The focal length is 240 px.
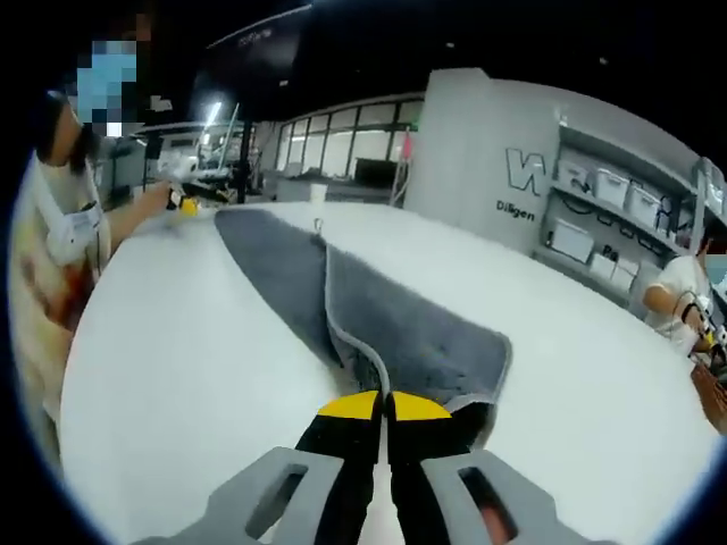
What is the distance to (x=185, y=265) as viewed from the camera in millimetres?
297

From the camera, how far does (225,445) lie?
0.10 m

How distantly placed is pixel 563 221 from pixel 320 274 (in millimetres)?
2160

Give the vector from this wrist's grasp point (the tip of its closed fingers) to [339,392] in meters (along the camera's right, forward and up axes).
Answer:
(-0.040, 0.043, -0.029)

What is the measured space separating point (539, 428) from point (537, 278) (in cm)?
55.8

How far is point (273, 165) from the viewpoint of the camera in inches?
248.76

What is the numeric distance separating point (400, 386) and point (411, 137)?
310.6 cm

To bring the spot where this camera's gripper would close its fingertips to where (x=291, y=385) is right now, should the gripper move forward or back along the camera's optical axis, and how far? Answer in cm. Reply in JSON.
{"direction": "forward", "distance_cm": 3.9}

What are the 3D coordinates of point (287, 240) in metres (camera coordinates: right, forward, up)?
(-0.175, 0.447, 0.085)

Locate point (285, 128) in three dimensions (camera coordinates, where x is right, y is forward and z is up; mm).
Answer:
(-2814, 5929, 4767)

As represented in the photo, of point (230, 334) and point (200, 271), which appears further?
point (200, 271)

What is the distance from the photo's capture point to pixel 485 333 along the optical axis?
0.881 ft

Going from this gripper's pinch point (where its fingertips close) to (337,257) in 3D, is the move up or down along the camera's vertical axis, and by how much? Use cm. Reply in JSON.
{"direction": "up", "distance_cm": 9.8}

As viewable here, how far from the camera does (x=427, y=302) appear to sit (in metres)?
0.32

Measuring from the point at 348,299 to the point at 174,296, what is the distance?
0.23 metres

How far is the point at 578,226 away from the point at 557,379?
2.46 meters

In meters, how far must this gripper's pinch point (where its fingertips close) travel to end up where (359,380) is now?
0.06

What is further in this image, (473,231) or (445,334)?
(473,231)

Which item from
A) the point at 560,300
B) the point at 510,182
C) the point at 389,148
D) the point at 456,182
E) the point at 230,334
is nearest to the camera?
the point at 230,334

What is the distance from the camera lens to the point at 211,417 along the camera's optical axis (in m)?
0.12

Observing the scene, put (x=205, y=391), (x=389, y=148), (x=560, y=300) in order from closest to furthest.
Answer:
(x=205, y=391), (x=560, y=300), (x=389, y=148)

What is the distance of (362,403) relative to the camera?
0.10 meters

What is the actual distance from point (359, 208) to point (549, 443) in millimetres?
1029

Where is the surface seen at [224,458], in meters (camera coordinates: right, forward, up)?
(-0.094, 0.095, -0.107)

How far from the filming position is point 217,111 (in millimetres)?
3618

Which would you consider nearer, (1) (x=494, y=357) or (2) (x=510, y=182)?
(1) (x=494, y=357)

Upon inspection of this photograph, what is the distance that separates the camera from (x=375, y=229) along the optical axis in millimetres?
683
